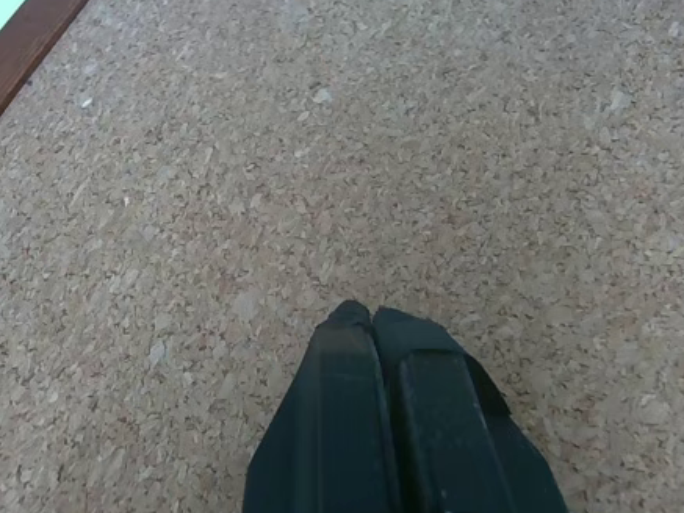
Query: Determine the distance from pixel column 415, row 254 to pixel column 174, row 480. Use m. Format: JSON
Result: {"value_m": 0.056}
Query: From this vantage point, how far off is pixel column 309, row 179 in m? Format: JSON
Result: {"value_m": 0.124}
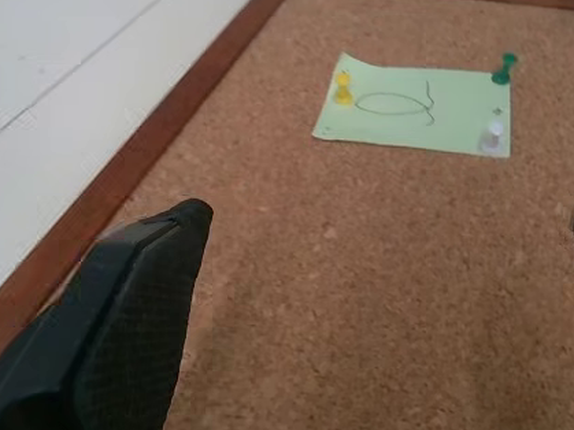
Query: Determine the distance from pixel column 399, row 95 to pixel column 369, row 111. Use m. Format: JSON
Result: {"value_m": 0.016}
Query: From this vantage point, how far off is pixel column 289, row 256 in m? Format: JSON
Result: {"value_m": 0.175}
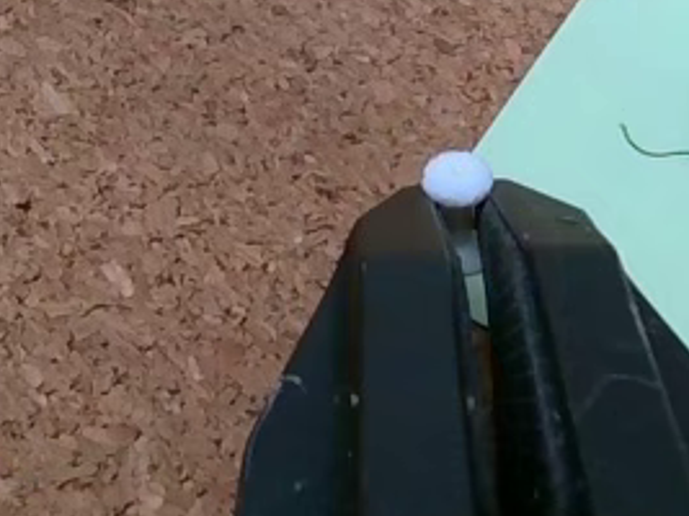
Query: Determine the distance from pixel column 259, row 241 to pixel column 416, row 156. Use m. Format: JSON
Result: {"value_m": 0.020}
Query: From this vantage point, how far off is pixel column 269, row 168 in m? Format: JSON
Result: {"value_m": 0.111}
